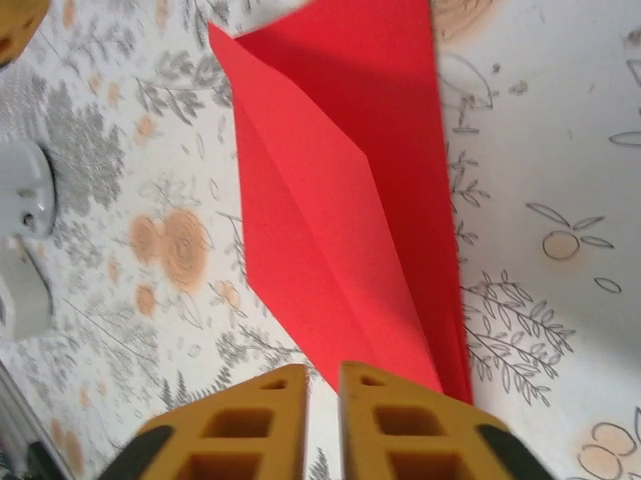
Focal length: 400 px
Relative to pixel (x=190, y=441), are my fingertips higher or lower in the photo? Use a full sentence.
In the photo, the fingertips appear higher than pixel (x=190, y=441).
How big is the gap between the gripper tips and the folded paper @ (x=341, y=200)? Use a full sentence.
The gap from the gripper tips to the folded paper @ (x=341, y=200) is around 6.1 cm.
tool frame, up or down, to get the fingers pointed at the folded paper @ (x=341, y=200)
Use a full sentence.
In the gripper frame, pointing straight at the folded paper @ (x=341, y=200) requires the gripper to move up.
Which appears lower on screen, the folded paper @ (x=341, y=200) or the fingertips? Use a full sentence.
In the photo, the fingertips appear lower than the folded paper @ (x=341, y=200).
